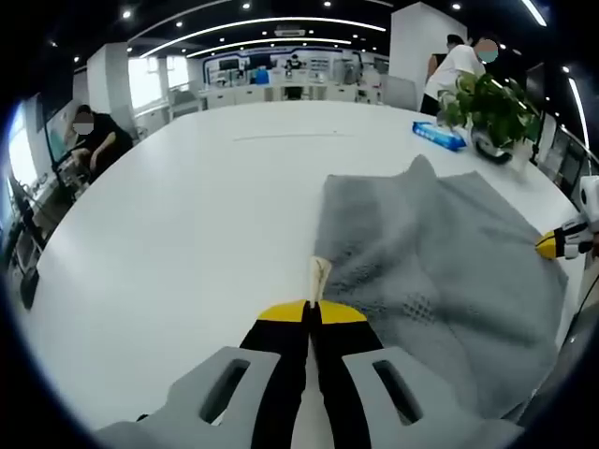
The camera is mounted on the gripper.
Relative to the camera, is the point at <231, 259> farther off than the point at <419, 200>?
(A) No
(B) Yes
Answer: (A)
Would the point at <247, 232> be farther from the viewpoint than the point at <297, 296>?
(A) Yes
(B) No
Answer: (A)
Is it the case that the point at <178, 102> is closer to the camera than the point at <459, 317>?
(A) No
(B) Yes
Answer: (A)
